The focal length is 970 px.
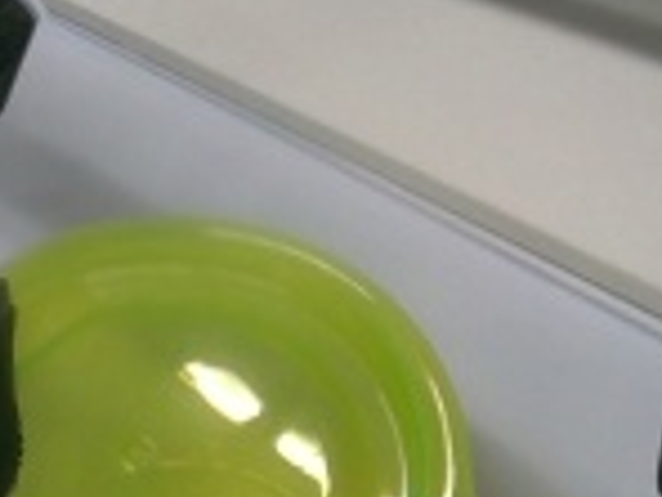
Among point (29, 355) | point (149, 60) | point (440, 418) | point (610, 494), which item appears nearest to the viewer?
point (440, 418)

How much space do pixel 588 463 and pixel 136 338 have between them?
10.6 cm

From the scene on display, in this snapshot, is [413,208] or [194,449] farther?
[413,208]

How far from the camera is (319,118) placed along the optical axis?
0.290 m

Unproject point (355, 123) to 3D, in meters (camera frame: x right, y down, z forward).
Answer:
(0.006, -0.036, 0.286)

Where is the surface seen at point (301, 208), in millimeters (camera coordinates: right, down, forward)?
(-9, -11, 283)

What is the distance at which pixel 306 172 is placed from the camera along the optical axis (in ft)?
0.965

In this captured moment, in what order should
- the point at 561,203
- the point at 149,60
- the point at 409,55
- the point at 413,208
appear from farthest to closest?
1. the point at 149,60
2. the point at 409,55
3. the point at 413,208
4. the point at 561,203

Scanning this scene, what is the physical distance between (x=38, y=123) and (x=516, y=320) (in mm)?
173

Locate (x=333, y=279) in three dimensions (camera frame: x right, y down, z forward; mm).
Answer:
(0, 6, 175)

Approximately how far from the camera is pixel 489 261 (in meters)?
0.263

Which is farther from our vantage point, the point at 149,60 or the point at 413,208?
the point at 149,60

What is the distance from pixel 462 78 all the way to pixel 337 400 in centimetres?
15.9

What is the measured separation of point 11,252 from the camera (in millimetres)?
278

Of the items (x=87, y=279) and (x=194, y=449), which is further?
(x=87, y=279)

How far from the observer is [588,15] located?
1.025 feet

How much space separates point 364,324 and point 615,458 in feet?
0.273

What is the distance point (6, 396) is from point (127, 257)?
0.303 feet

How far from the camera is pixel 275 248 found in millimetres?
181

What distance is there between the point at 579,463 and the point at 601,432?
1.0 cm

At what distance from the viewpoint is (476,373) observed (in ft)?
0.779

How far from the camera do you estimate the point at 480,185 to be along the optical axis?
0.264 metres

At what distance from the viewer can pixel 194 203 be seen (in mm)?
288
